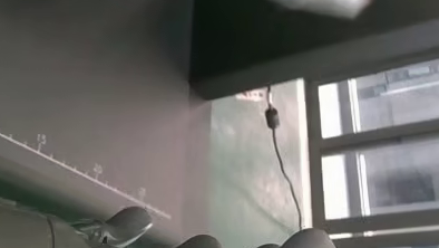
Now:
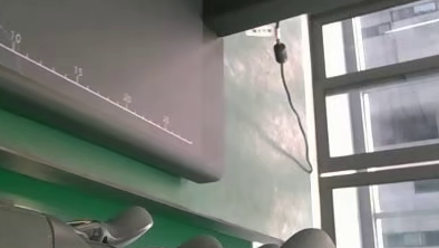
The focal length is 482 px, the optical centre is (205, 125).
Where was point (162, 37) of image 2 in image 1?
[142, 101]
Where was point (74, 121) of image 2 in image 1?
[33, 194]
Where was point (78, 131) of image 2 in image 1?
[39, 204]
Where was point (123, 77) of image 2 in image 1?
[94, 145]
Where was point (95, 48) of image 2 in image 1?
[63, 113]
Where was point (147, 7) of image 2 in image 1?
[127, 68]
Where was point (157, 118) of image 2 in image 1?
[132, 190]
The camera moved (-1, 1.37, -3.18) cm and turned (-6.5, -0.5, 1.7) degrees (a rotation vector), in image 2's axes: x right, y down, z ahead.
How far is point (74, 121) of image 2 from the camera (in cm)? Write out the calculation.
In image 1: (33, 194)
Lens distortion: small
Without the rotation = (33, 194) rotated by (6.5, 0.5, -1.7) degrees = (41, 144)
Shift in x = 41 - 74 = -33 px
Pixels from centre = 41 - 205 = -164 px
Depth = (focal length * move right - pixels from centre * move ahead) / shift = (482 * (-1) - (-164) * (-3.18)) / (-33) = (-482 - 521.52) / (-33) = -1003.52 / (-33) = 30.4 cm
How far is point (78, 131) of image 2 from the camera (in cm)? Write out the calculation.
In image 1: (39, 204)
Lens distortion: small
Without the rotation = (39, 204) rotated by (6.5, 0.5, -1.7) degrees = (47, 153)
Shift in x = 47 - 78 = -31 px
Pixels from centre = 47 - 205 = -158 px
Depth = (focal length * move right - pixels from centre * move ahead) / shift = (482 * (-1) - (-158) * (-3.18)) / (-31) = (-482 - 502.44) / (-31) = -984.44 / (-31) = 31.8 cm
